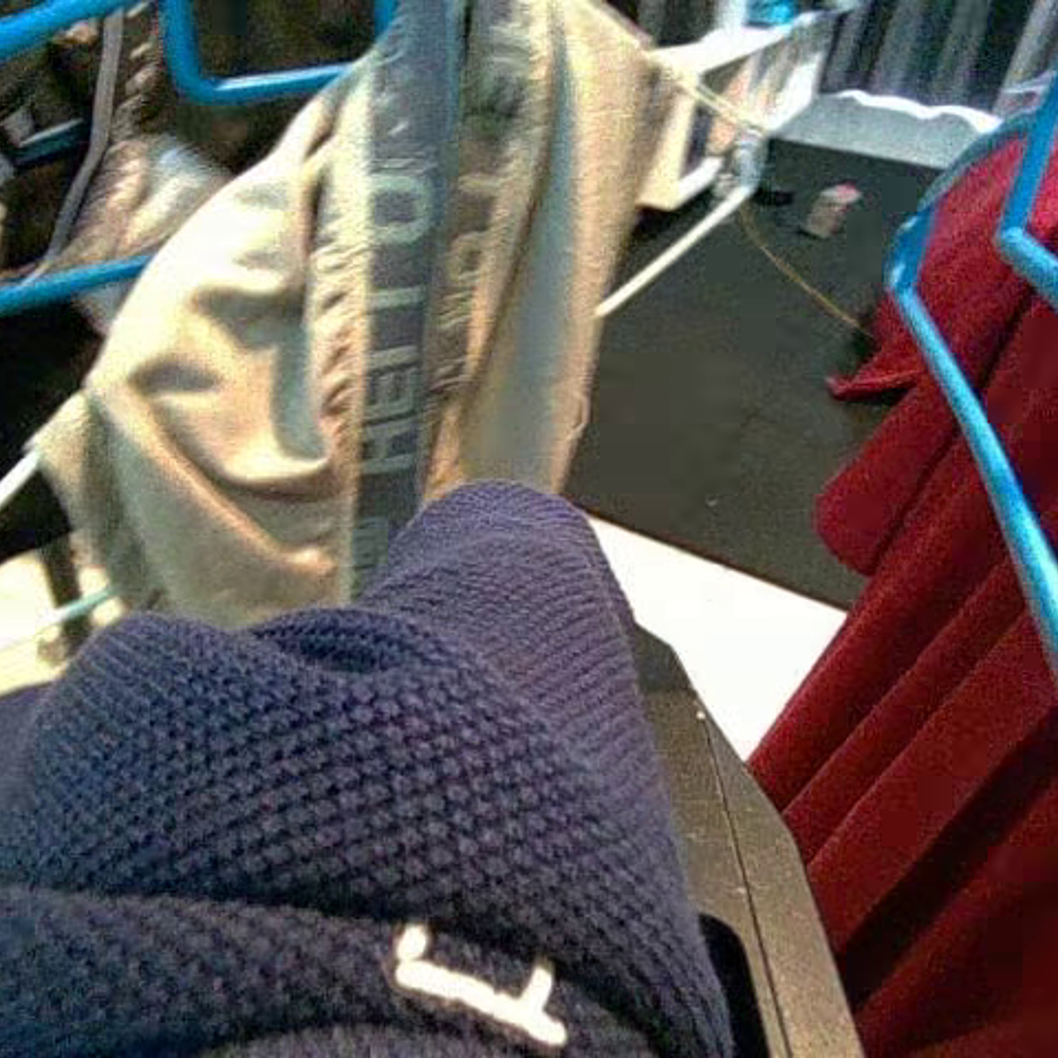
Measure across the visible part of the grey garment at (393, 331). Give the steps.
True size: about 26.3 cm
Edges: (127, 601), (659, 64)
Apparent size = sqrt((659 - 127)^2 + (601 - 64)^2) = 756 px
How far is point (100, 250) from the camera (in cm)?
33.0
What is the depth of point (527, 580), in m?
0.076
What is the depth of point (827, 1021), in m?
0.062
